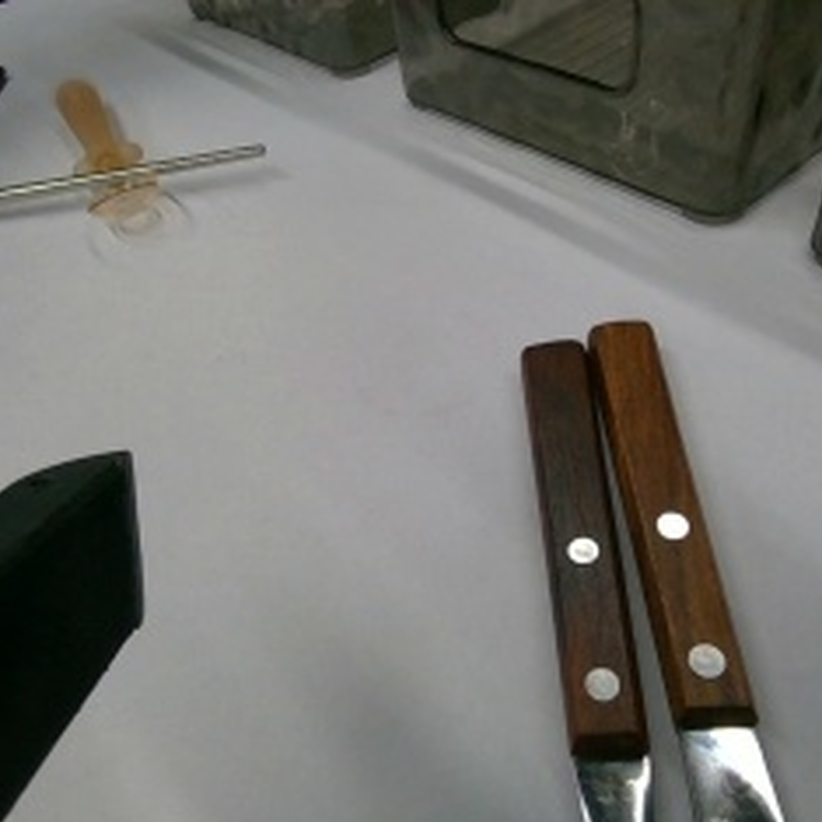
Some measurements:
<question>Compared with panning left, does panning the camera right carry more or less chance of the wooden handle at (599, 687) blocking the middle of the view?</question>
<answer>more</answer>
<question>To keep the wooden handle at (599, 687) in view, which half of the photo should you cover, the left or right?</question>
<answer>left</answer>
